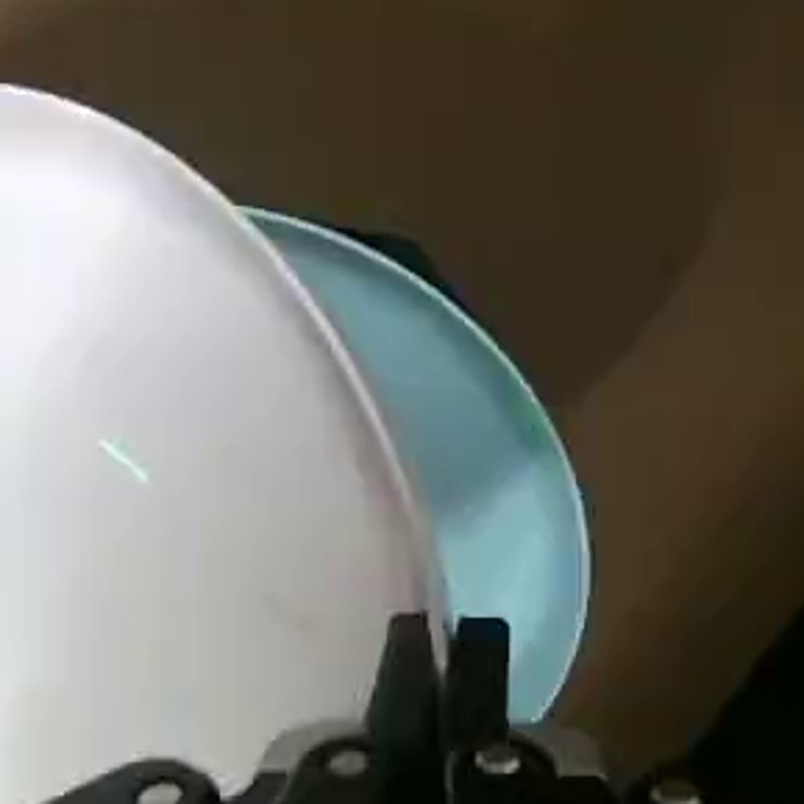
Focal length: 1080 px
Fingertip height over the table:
17.7 centimeters.
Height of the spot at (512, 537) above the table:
11.1 centimeters.
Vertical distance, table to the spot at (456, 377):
8.8 centimeters.
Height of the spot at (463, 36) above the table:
0.0 centimeters.
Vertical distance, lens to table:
25.5 centimeters.
